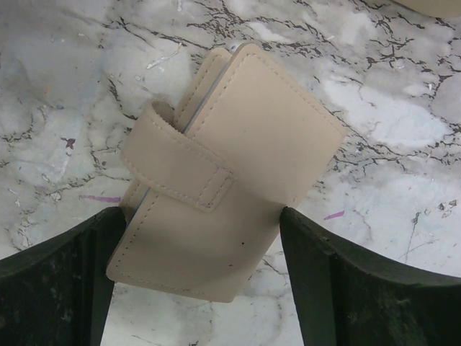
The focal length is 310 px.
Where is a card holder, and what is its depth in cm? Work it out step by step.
Position in the image: (226, 158)
Edge pixels: (131, 284), (283, 70)
Span in the image = √((283 - 131)² + (284 - 70)²) = 262 px
True span ≈ 10.7 cm
Distance = focal length × true span / span in the image = 310 × 10.7 / 262 = 12.7 cm
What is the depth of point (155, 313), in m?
0.18
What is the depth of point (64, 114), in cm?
14.9
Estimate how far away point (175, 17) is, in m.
0.14
